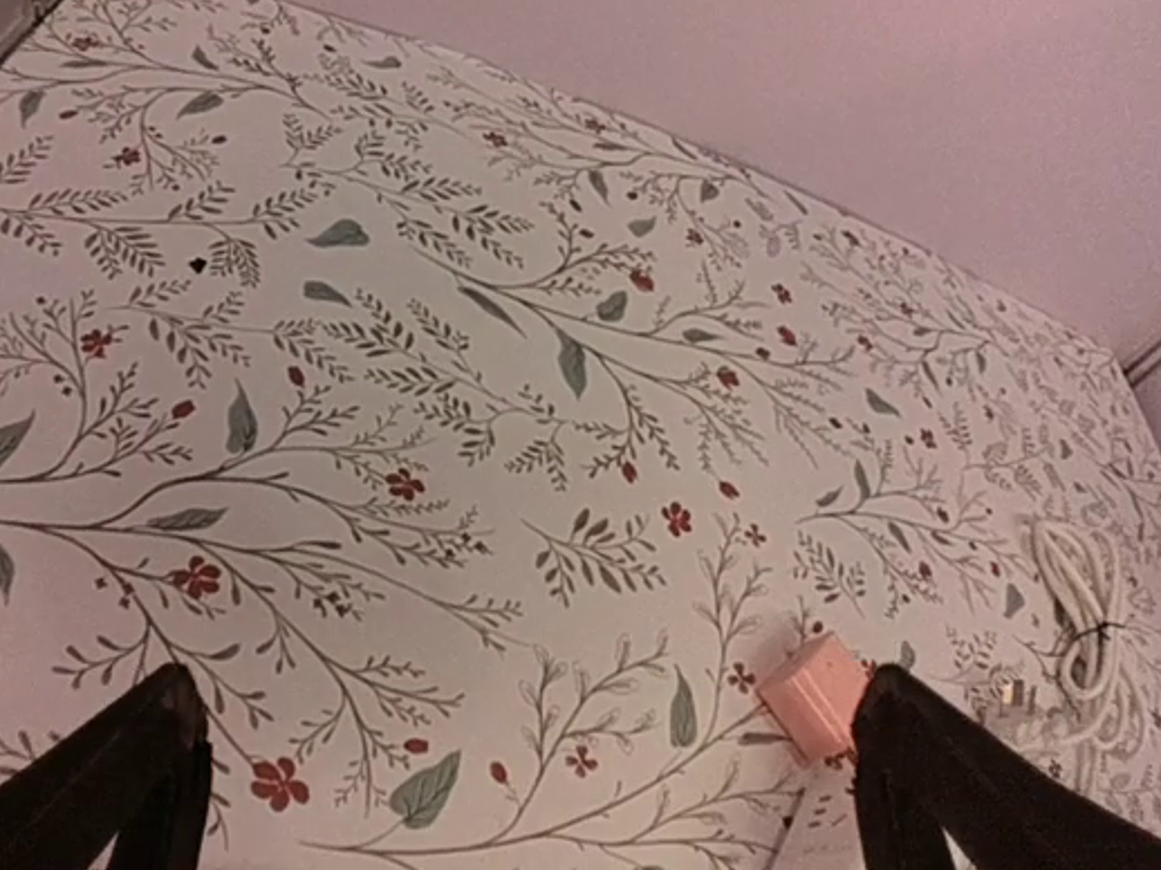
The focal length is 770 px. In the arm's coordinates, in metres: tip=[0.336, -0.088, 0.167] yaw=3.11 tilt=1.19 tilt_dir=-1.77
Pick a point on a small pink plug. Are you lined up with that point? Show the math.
Small pink plug: pixel (814, 691)
Going straight down, the gripper lands at: (321, 806)
Offset right in the image ≈ 0.189 m
Offset up in the image ≈ 0.049 m
Image right, in the arm's axes = (cos(yaw), sin(yaw)) = (cos(3.11), sin(3.11)) = (-1.000, 0.032)
Image up, in the arm's axes = (-sin(yaw), cos(yaw)) = (-0.032, -1.000)
Move = offset right × image right + offset up × image up = 0.189 × (-1.000, 0.032) + 0.049 × (-0.032, -1.000) = (-0.191, -0.043) m
New position = tip + move = (0.336, -0.088) + (-0.191, -0.043) = (0.145, -0.131) m
Distance to move = √((-0.191)² + (-0.043)²) = 0.196 m
Lined up (within 0.02 m)? 0.196 ≥ 0.02, so no
